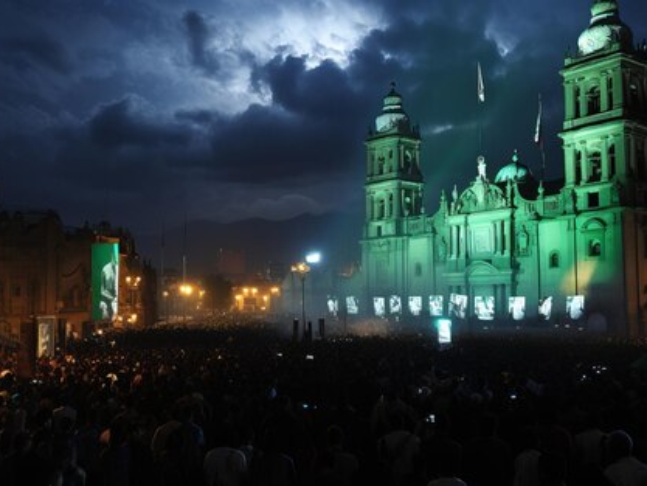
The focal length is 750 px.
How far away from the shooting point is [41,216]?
66191mm

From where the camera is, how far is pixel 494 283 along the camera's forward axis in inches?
2626

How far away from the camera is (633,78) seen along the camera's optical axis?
62.4m

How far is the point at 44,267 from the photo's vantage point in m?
57.7

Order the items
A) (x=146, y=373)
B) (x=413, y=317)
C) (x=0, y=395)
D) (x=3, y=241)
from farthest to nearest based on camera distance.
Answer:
(x=413, y=317) > (x=3, y=241) > (x=146, y=373) > (x=0, y=395)

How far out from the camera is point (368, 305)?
79.3 m

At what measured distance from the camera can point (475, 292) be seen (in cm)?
6867

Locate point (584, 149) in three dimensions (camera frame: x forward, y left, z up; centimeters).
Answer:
(6294, -2118, 759)

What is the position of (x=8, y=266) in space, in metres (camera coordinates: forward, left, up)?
(54.62, 23.60, -1.75)

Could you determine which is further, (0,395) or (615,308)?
(615,308)

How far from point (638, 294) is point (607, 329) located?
377 cm

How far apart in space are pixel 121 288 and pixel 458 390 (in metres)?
61.7

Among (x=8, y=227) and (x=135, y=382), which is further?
(x=8, y=227)

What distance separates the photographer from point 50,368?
24518 millimetres

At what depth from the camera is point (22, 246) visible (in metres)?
56.3

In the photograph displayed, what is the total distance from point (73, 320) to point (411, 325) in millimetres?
30235

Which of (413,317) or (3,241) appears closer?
(3,241)

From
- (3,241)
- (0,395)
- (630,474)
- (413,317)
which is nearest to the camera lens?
(630,474)

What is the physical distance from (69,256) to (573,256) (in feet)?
135

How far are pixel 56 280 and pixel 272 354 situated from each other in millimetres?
38218

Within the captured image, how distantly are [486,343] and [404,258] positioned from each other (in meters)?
43.1

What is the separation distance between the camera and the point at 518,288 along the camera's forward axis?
6532 centimetres

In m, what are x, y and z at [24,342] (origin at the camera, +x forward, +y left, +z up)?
(24.10, 9.88, -3.28)
